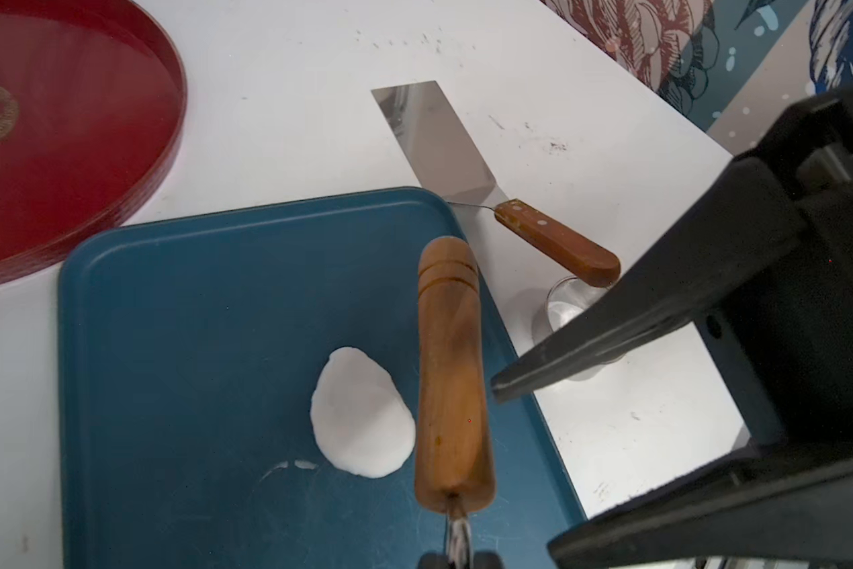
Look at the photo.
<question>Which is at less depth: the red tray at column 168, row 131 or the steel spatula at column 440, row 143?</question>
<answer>red tray</answer>
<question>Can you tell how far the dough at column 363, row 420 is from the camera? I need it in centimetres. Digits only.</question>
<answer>27.8</answer>
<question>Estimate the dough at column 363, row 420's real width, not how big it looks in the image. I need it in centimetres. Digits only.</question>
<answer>5.5</answer>
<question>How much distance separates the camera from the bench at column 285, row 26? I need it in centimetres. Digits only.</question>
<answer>45.2</answer>
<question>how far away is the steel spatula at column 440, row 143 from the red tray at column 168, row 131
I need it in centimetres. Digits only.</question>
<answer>22.3</answer>
